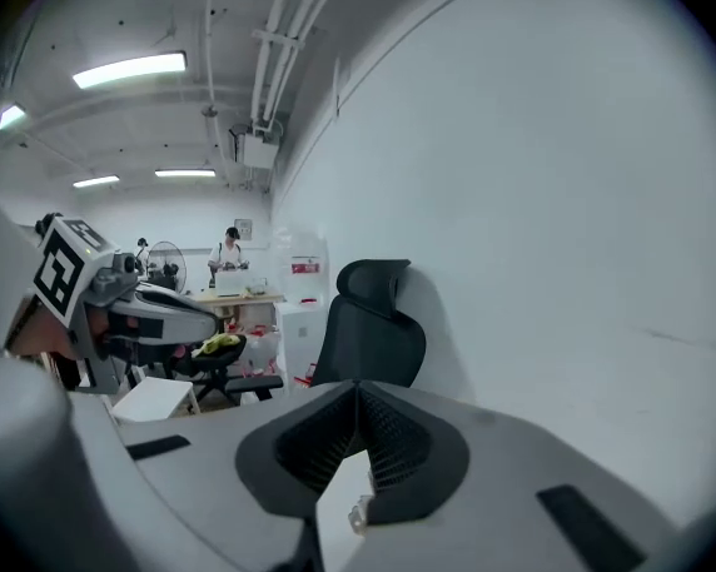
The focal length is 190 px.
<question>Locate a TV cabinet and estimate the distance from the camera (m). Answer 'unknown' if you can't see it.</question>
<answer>unknown</answer>
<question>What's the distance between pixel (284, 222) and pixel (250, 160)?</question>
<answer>Around 1.43 m.</answer>
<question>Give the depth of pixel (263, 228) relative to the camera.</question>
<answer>Roughly 4.78 m.</answer>
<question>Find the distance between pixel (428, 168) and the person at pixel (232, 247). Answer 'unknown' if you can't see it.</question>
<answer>I'd say 3.05 m.</answer>
